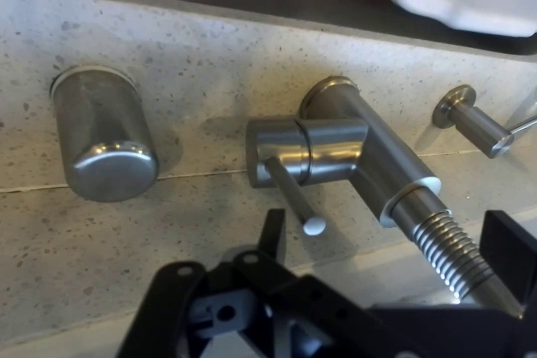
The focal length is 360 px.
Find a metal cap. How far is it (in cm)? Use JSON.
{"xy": [110, 139], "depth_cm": 17.1}
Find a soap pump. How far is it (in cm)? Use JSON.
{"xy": [472, 121], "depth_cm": 36.2}
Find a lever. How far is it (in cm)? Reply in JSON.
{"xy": [293, 197], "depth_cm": 17.4}
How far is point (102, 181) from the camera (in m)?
0.176
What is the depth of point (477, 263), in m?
0.196
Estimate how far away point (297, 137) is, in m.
0.224
